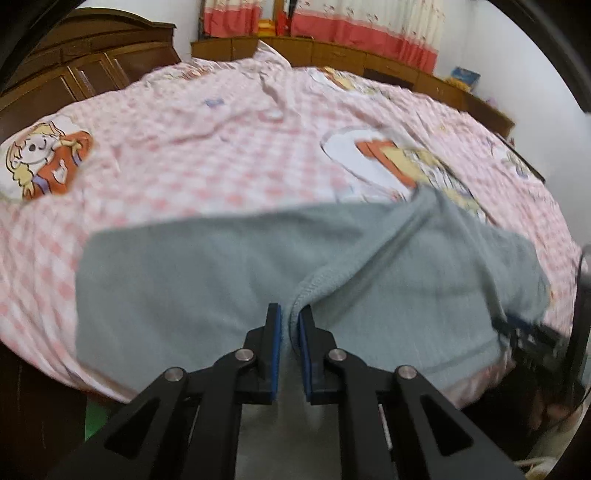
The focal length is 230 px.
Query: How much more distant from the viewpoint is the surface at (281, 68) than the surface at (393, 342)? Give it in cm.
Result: Approx. 64.9 cm
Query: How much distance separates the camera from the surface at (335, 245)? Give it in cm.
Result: Approx. 18.3 cm
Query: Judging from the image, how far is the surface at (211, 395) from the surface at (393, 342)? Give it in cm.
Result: Approx. 14.4 cm
